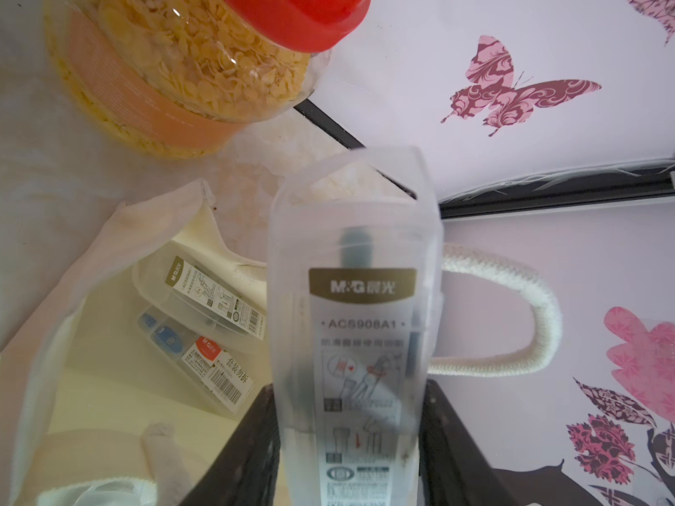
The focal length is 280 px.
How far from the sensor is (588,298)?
0.490 m

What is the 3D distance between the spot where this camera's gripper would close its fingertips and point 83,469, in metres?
0.089

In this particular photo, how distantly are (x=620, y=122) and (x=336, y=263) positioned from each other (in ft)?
1.792

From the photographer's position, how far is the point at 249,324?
0.891 feet

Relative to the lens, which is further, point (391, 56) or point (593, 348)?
point (593, 348)

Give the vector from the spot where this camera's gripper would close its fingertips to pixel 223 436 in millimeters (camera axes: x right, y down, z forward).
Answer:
(-106, 109, 170)

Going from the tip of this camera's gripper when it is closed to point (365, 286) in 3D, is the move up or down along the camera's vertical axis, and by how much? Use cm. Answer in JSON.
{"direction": "up", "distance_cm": 4.0}

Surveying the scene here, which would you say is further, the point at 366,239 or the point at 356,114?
the point at 356,114

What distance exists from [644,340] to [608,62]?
39.0cm

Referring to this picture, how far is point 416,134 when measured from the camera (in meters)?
0.469

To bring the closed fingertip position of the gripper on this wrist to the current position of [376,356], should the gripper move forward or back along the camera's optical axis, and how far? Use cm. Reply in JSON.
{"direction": "back", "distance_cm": 2.5}

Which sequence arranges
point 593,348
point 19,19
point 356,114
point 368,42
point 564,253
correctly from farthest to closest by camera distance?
point 564,253 > point 593,348 > point 356,114 > point 368,42 > point 19,19

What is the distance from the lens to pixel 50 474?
0.306ft

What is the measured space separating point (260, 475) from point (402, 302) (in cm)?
5.8

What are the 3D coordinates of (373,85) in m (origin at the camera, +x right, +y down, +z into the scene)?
(0.050, -0.215, 0.379)

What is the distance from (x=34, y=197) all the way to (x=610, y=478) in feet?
2.450

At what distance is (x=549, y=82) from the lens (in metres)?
0.345

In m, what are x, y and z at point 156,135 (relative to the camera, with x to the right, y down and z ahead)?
(-0.126, -0.077, 0.197)

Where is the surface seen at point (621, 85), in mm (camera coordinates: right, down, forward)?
(347, -191, 332)

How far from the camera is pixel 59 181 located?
20.0 centimetres

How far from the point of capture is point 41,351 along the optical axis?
0.297 ft

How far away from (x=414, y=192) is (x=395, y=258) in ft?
0.060

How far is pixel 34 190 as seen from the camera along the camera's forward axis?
7.54 inches

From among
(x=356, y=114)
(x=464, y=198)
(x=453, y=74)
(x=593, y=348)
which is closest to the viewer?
(x=453, y=74)

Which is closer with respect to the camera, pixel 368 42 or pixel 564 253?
pixel 368 42

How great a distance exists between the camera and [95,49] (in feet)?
0.487

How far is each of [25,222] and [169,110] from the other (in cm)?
12.4
